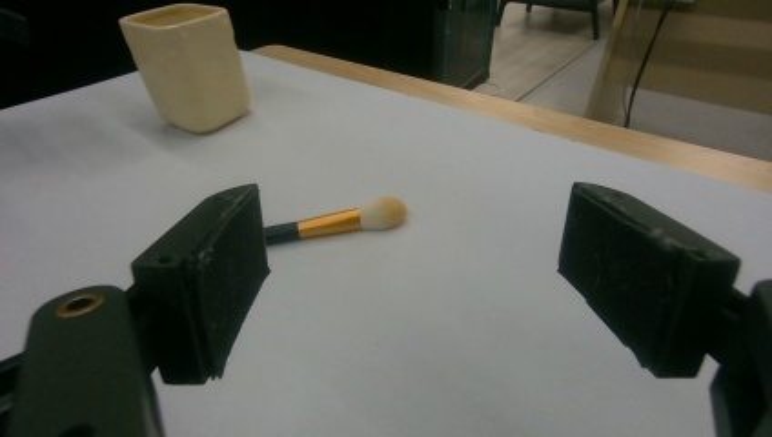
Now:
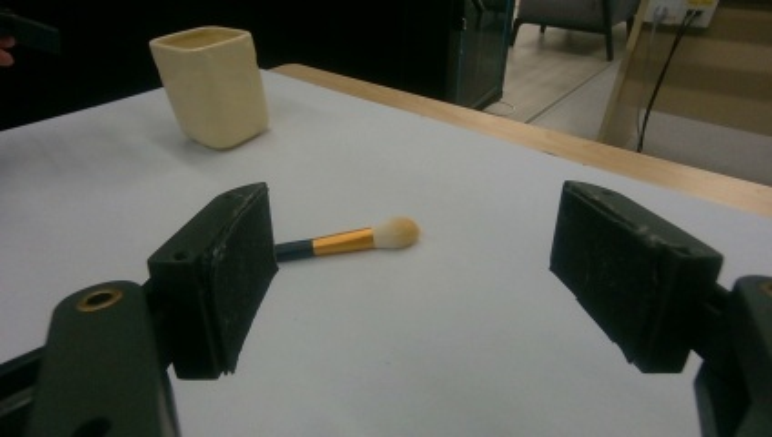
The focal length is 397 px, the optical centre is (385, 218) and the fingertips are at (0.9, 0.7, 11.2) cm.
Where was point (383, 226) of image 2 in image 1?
[370, 207]
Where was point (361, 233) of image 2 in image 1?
[347, 215]
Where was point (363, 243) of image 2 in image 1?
[350, 225]
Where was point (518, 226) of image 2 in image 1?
[509, 205]
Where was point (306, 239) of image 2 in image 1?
[290, 222]
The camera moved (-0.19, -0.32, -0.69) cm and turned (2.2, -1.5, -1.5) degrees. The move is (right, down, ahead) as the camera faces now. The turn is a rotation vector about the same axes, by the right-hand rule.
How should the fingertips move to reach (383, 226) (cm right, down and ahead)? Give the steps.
In image 1: (370, 207)
Lens distortion: small
With the camera's turn undone = (370, 207) rotated by (-2.2, 1.5, 1.5) degrees = (380, 222)
Shift in y = 222 - 226 = -4 px, too small to triangulate
Depth ≈ 30.0 cm
Right of the camera = (x - centre x) × depth / focal length = (383 - 385) × 30.0 / 397 = -0.2 cm
Down from the camera = (y - centre y) × depth / focal length = (226 - 218) × 30.0 / 397 = 0.6 cm
From the fingertips = (right, down, depth) - fingertips = (-0.2, 0.6, 30.0) - (0.9, 0.7, 11.2) = (-1.1, -0.1, 18.8) cm
Between the fingers? no
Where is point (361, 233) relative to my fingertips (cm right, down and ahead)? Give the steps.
In image 1: (347, 215)
Lens distortion: small
With the camera's turn undone = (347, 215) rotated by (-2.2, 1.5, 1.5) degrees = (357, 229)
Shift in x = 357 - 361 = -4 px, too small to triangulate
Depth ≈ 30.0 cm
Right of the camera = (x - centre x) × depth / focal length = (361 - 385) × 30.0 / 397 = -1.8 cm
Down from the camera = (y - centre y) × depth / focal length = (233 - 218) × 30.0 / 397 = 1.1 cm
From the fingertips = (right, down, depth) - fingertips = (-1.8, 1.1, 30.0) - (0.9, 0.7, 11.2) = (-2.7, 0.4, 18.8) cm
Between the fingers? no
